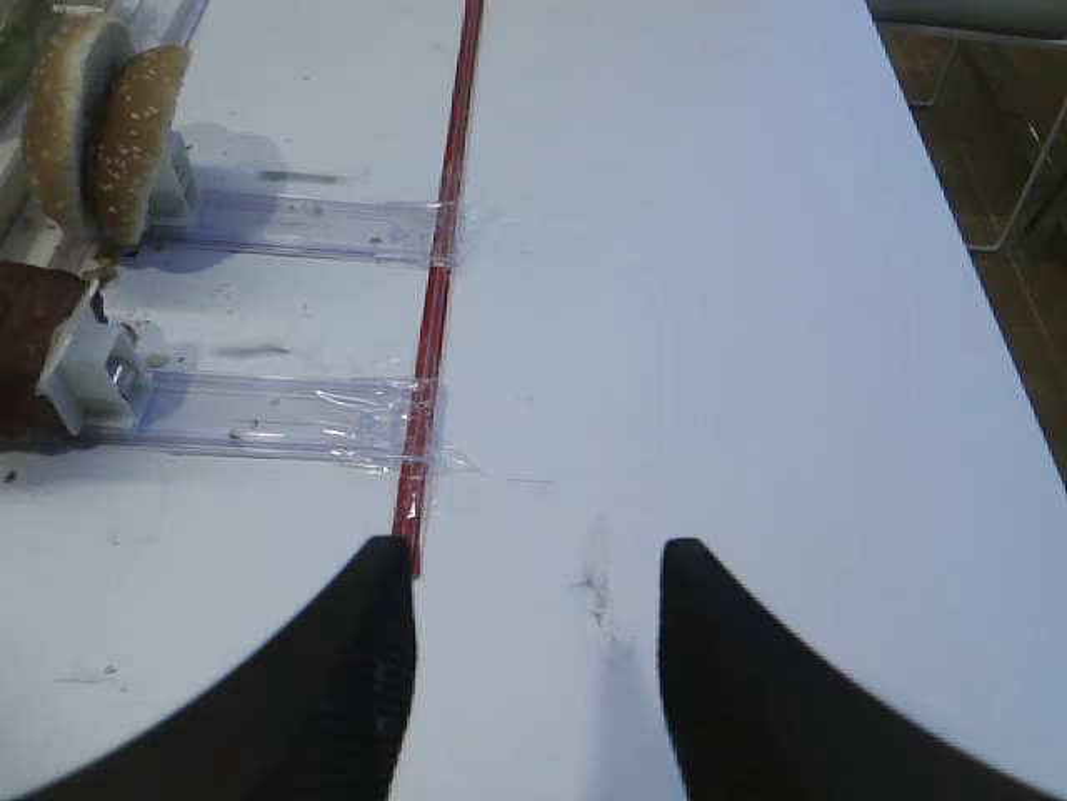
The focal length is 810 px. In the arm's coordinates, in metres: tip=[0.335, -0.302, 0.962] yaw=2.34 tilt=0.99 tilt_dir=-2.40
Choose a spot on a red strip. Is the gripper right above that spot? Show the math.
Red strip: pixel (442, 284)
Going straight down, the gripper lands at: (511, 788)
Gap right in the picture ~ -0.035 m
Gap up in the picture ~ 0.209 m
Picture right, in the arm's axes = (cos(yaw), sin(yaw)) = (cos(2.34), sin(2.34)) = (-0.696, 0.718)
Picture up, in the arm's axes = (-sin(yaw), cos(yaw)) = (-0.718, -0.696)
Move = gap right * picture right + gap up * picture up = -0.035 * (-0.696, 0.718) + 0.209 * (-0.718, -0.696) = (-0.126, -0.171) m
Goal = tip + move = (0.335, -0.302) + (-0.126, -0.171) = (0.209, -0.473) m
Distance to move = sqrt((-0.126)**2 + (-0.171)**2) = 0.212 m
Lined up (within 0.02 m)? 0.212 >= 0.02, so no
